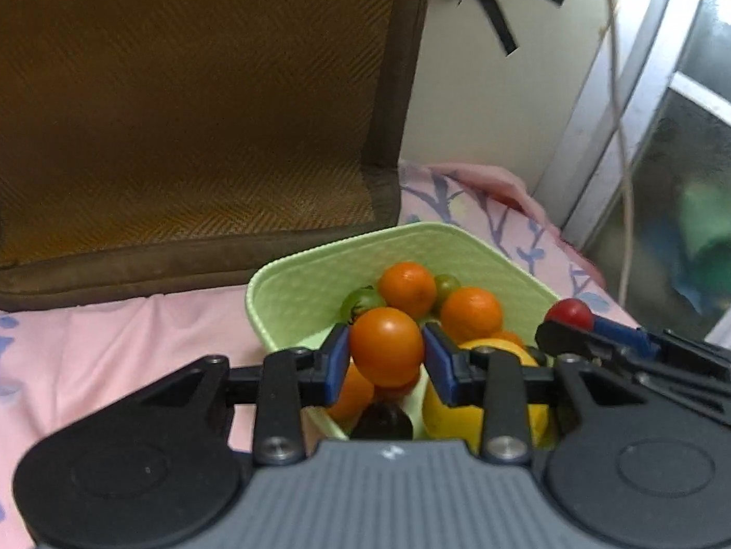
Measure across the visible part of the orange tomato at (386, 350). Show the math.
Physical size ~ 3.2 cm
Opposite edges: (386, 307), (386, 389)
Size in the image = 389 - 307 = 82 px
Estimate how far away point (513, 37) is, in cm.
34.3
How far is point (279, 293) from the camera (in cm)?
19.8
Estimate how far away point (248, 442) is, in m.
0.16
